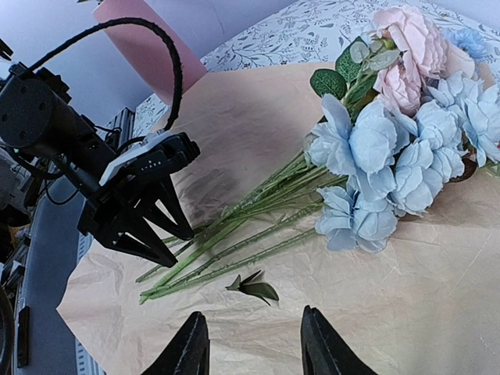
If a tag for the gripper must sit beside it facing away from the blue bloom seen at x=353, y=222, should it go on the gripper's left or right side?
left
Would a leftward sideways sweep of the gripper, in the camera's view, be the direction that could clip the dark green leaf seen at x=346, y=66?
no
To push the blue bloom off the nearer of the photo's left and right edges, which side of it do I poke, right or left?
left
Scrolling through this picture from its lower end, which of the blue bloom or the dark green leaf do you come across first?
the blue bloom
